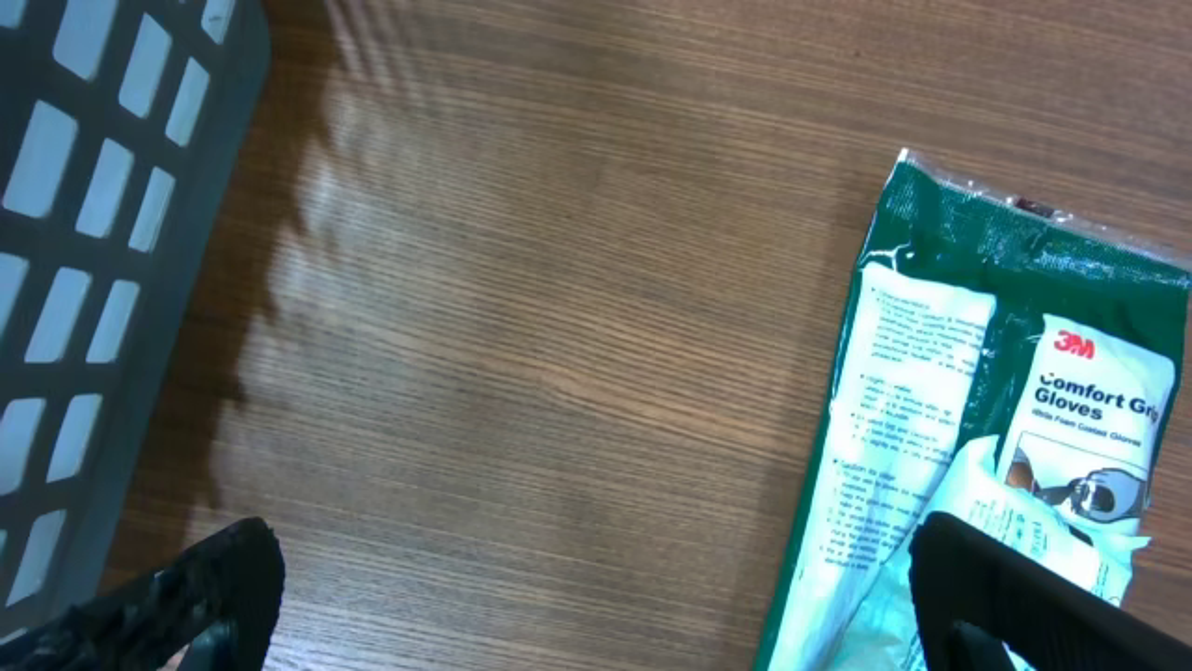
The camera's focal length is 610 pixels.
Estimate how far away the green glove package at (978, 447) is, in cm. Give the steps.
Actual size ≈ 12.9 cm
Edges: (825, 409), (1148, 491)
Apparent size = sqrt((1148 - 825)^2 + (491 - 409)^2) = 333 px
Depth = focal length * actual size / apparent size = 610 * 12.9 / 333 = 23.6 cm
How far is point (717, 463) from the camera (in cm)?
23.9
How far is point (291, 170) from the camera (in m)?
0.244
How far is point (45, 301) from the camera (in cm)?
15.5
